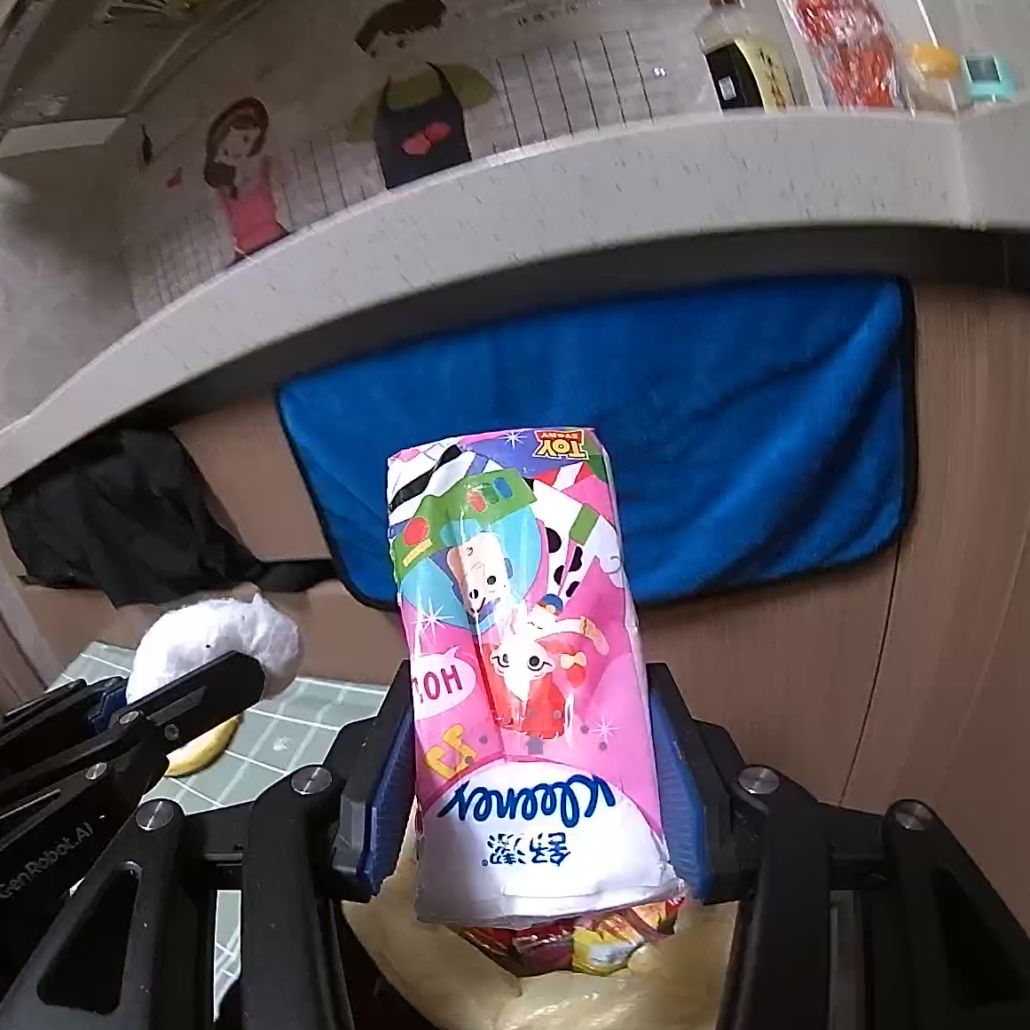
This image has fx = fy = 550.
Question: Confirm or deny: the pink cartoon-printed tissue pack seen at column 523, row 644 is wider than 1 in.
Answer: yes

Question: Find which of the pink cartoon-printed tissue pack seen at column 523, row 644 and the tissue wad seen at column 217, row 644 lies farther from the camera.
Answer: tissue wad

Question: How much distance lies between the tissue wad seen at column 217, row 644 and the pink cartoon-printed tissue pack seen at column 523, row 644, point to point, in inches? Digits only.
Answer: 4.6

